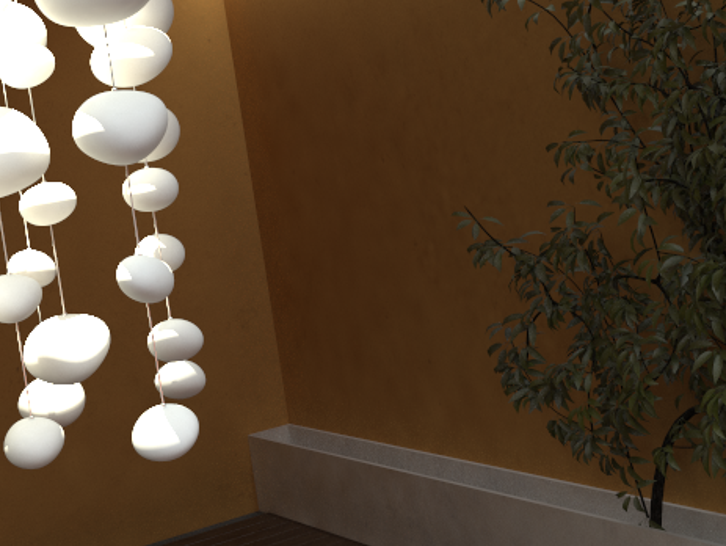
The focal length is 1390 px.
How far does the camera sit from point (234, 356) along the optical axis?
24.0ft

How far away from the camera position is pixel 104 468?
697cm

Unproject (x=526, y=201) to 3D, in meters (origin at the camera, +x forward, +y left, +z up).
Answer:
(5.40, -0.63, 0.28)

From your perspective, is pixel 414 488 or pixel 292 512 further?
pixel 292 512

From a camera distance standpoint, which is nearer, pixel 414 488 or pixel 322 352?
pixel 414 488

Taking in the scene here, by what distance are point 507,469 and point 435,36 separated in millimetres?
1812

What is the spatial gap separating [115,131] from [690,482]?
3670mm

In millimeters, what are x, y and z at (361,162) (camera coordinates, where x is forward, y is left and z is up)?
(6386, 7, 510)

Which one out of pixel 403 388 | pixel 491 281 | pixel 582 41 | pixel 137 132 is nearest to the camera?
pixel 137 132

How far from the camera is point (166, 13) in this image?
206 centimetres

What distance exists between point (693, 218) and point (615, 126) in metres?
0.48

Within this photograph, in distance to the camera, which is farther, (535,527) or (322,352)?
(322,352)

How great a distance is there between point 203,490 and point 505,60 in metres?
3.04

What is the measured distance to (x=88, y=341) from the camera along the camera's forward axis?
6.45ft

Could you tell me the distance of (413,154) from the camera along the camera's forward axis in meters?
6.01

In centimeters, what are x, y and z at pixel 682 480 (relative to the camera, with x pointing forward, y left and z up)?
(494, -112, -72)

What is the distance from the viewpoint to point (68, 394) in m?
2.18

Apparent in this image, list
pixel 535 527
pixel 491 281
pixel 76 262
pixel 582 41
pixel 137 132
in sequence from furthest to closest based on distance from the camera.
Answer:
pixel 76 262
pixel 491 281
pixel 535 527
pixel 582 41
pixel 137 132

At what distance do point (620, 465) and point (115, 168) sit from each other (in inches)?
121

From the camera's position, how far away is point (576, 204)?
514 cm

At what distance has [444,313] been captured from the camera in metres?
6.03

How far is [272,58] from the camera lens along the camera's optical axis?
273 inches

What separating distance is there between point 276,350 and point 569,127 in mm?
2824
